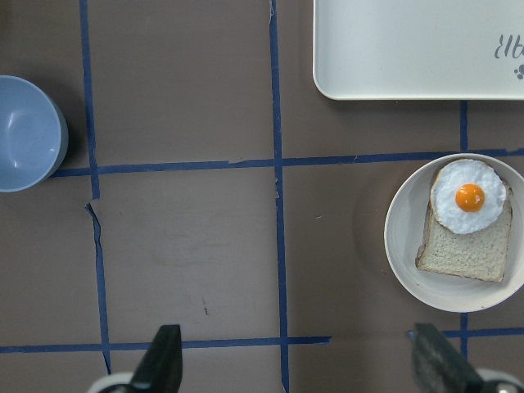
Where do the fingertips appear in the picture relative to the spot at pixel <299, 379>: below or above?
Above.
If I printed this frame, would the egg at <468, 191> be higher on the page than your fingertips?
Yep.
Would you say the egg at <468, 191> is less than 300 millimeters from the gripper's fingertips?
Nope.
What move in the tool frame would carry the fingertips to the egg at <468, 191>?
Right 235 millimeters; up 33 millimeters; forward 302 millimeters.
